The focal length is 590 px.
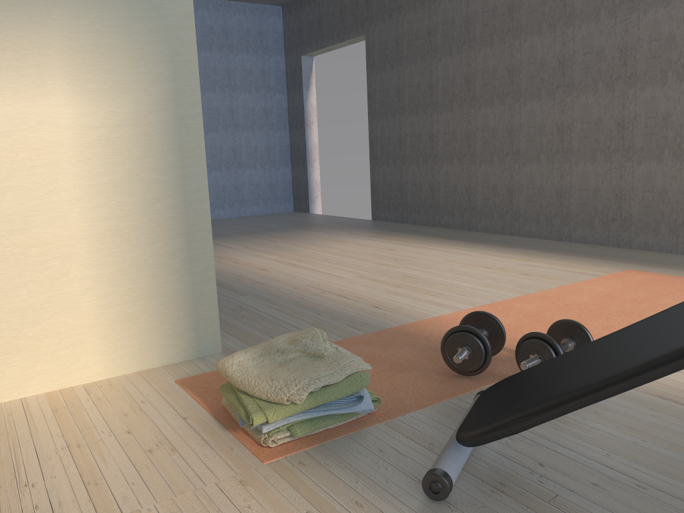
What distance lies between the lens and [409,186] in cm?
623

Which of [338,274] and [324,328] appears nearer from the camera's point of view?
[324,328]

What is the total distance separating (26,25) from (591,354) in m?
1.91

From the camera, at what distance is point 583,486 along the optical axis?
133 cm

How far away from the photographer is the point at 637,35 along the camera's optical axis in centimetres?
402

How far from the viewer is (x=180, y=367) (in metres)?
2.22

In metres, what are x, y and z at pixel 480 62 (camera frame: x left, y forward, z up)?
(-1.22, 5.20, 1.70)

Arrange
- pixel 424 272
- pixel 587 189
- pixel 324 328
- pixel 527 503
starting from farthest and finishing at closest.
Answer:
1. pixel 587 189
2. pixel 424 272
3. pixel 324 328
4. pixel 527 503

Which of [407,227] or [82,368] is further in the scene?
[407,227]

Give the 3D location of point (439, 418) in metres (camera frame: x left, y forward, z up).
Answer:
(-0.28, 1.70, -0.47)

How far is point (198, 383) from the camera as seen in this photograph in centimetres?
205

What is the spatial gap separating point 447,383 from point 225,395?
2.36ft

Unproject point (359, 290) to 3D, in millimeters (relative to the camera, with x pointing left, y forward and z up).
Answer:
(-100, 3337, -194)

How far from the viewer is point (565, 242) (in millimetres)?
4666

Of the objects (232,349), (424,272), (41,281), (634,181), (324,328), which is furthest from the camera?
(634,181)

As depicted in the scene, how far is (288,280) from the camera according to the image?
12.2ft

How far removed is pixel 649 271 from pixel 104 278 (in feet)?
9.86

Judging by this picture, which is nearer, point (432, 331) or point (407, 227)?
point (432, 331)

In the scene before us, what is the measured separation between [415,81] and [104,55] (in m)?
4.35

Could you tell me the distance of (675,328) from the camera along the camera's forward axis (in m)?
1.22

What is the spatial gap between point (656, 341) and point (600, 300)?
180cm

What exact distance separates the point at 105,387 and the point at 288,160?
21.3 feet

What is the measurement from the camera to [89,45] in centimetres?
198
